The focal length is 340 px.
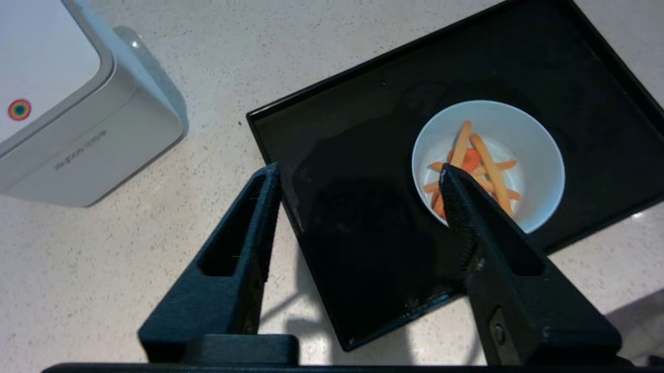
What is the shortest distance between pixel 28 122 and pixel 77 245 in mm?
147

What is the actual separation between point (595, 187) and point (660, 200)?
5.3 cm

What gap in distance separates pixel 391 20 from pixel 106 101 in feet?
0.98

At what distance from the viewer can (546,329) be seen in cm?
7.0

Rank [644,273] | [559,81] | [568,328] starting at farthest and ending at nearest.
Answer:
[559,81], [644,273], [568,328]

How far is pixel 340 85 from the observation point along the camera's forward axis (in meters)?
0.36

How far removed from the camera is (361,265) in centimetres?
31.2

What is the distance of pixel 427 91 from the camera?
0.35m

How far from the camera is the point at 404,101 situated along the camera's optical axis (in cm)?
35.1

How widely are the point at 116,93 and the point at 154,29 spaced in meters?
0.19

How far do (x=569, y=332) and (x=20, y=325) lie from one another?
43.0cm

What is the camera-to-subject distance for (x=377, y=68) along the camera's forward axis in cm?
36.3

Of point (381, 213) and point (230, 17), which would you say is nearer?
point (381, 213)

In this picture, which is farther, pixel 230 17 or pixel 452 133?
pixel 230 17

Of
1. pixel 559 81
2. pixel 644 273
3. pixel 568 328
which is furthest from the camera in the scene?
pixel 559 81

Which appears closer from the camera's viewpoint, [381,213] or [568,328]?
[568,328]

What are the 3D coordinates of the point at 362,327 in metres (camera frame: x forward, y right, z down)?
(0.296, 0.028, 0.120)

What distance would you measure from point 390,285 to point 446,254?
2.33 inches

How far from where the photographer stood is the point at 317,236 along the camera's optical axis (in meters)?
0.32

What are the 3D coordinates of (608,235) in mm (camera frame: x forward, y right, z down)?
(306, 254, 41)

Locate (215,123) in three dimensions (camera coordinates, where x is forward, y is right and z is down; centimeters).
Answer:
(36.0, -12.3, -7.2)

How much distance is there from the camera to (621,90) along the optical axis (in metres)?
0.34

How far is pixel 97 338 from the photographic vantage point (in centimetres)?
30.8
